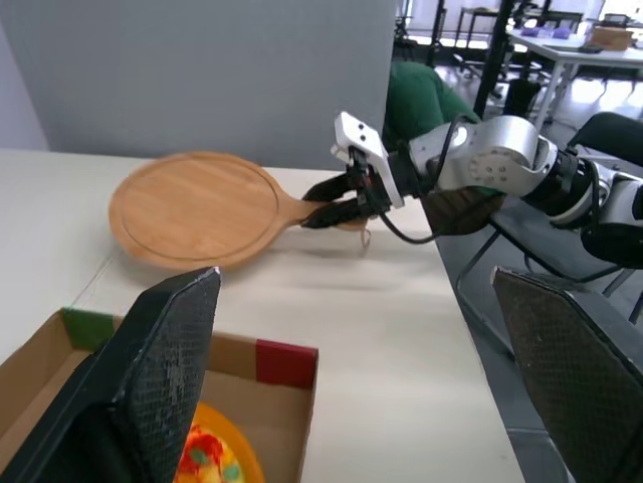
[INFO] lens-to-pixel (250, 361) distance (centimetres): 31.3
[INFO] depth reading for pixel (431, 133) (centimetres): 40.2
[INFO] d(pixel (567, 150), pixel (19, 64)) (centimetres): 80.8
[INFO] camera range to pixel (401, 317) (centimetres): 39.8
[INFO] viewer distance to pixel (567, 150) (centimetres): 37.5
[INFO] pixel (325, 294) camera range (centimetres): 41.6
